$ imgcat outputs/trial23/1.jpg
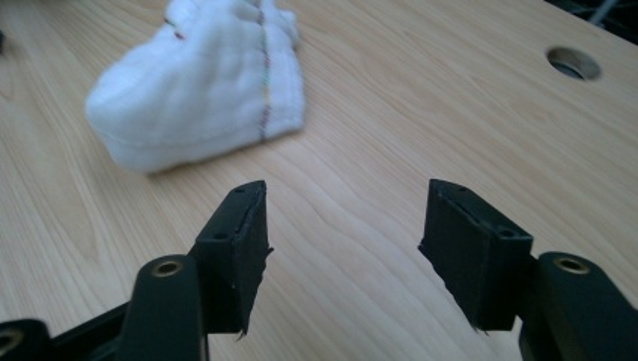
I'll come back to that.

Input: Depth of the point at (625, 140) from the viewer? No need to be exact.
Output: About 25cm from the camera.
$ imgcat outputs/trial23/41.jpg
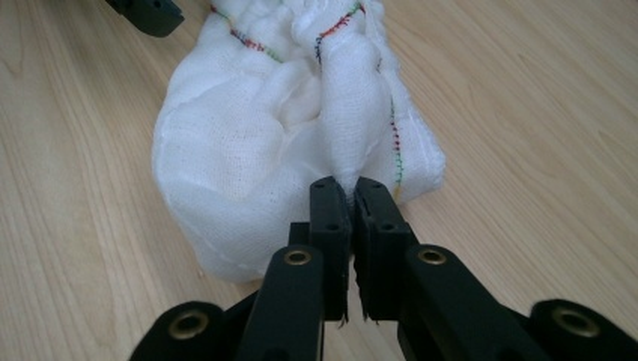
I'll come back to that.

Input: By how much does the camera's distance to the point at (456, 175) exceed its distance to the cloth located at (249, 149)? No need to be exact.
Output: by 6cm
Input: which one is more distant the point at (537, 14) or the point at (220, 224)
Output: Probably the point at (537, 14).
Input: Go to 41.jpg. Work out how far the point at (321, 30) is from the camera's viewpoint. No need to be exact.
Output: The depth is 14cm.
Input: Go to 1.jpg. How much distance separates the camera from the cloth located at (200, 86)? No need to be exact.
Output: Looks like 19cm.
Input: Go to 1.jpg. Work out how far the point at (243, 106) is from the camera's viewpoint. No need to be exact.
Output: 20cm, roughly.
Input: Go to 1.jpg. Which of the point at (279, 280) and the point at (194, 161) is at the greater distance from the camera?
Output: The point at (194, 161), by depth.
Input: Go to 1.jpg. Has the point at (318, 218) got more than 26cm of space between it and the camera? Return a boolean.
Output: false
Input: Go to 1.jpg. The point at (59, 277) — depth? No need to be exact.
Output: Estimated at 16cm.
